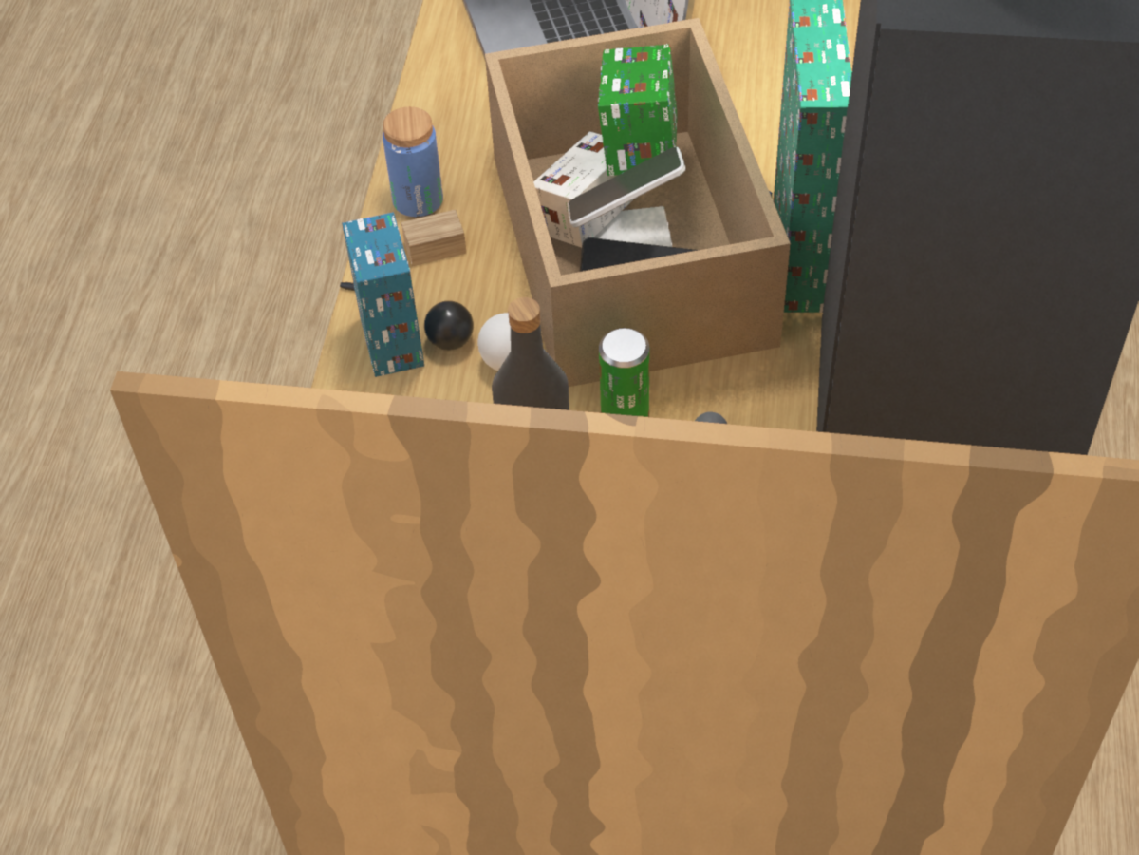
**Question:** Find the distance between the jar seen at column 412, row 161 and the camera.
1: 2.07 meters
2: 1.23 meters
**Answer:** 1

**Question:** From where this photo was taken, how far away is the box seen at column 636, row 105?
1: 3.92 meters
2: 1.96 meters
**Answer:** 2

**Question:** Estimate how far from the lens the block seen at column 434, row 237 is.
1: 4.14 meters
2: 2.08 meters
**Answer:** 2

